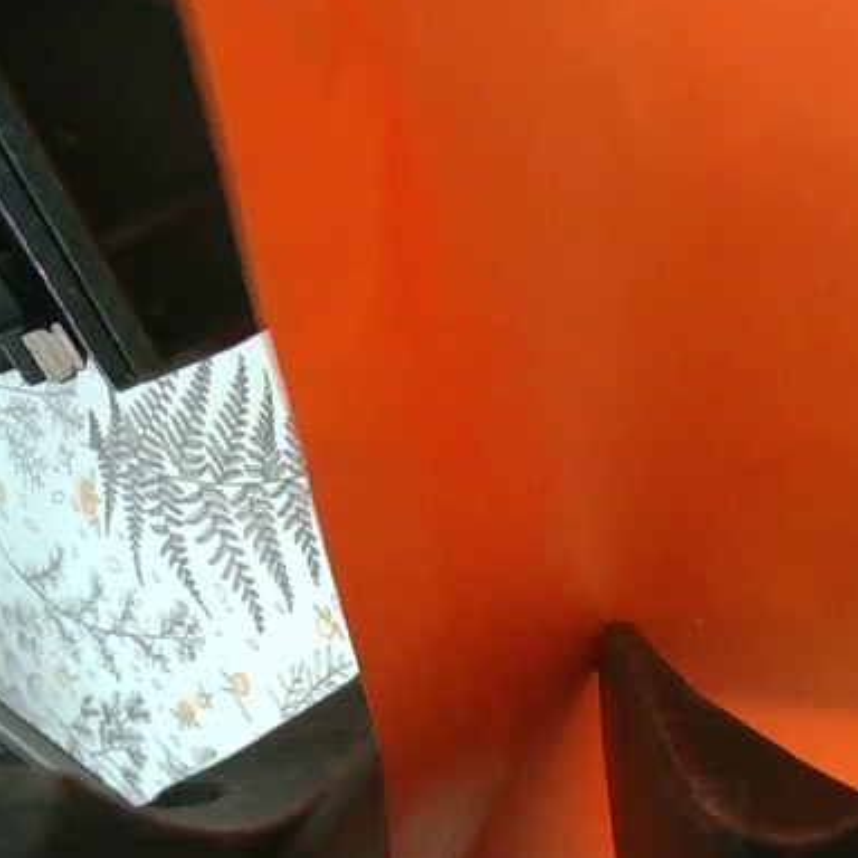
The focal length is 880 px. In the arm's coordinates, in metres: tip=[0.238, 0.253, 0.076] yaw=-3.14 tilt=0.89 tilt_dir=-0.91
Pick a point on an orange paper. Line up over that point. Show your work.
Orange paper: pixel (778, 329)
Going straight down, the gripper lands at: (690, 568)
Offset right in the image ≈ 0.025 m
Offset up in the image ≈ 0.052 m
Image right, in the arm's axes = (cos(yaw), sin(yaw)) = (cos(-3.14), sin(-3.14)) = (-1.000, -0.002)
Image up, in the arm's axes = (-sin(yaw), cos(yaw)) = (0.002, -1.000)
Move = offset right * image right + offset up * image up = 0.025 * (-1.000, -0.002) + 0.052 * (0.002, -1.000) = (-0.025, -0.052) m
New position = tip + move = (0.238, 0.253) + (-0.025, -0.052) = (0.213, 0.201) m
Distance to move = sqrt((-0.025)^2 + (-0.052)^2) = 0.058 m
Lined up to begin with (within 0.02 m)? 0.058 >= 0.02, so no
